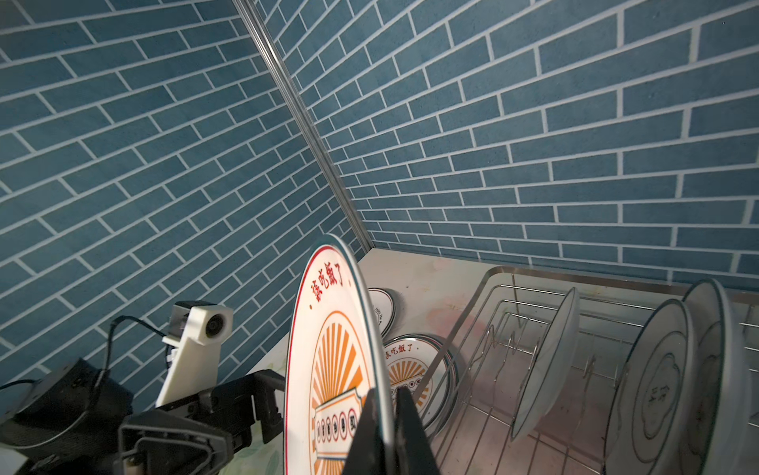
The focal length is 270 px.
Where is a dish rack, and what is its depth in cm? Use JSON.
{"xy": [502, 325], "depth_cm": 50.2}
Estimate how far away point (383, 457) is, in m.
0.07
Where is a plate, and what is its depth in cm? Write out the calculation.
Position in the image: (549, 371)
Edge pixels: (524, 435), (578, 293)
Size in pixels = sqrt((578 - 524)**2 + (435 - 293)**2) = 152 px
True size ~ 14.6 cm
Distance = focal length * true size / size in pixels = 270 * 14.6 / 152 = 25.9 cm
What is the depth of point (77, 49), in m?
0.51
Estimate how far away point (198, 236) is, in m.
0.66
